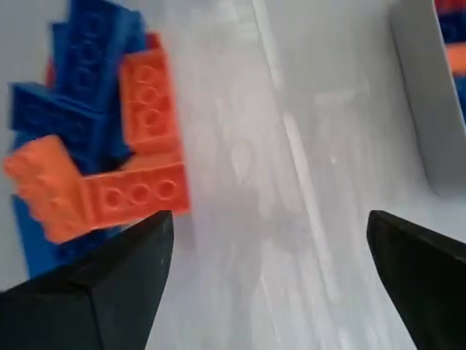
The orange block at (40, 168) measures 3.6 centimetres across.
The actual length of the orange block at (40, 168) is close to 6.3 centimetres.
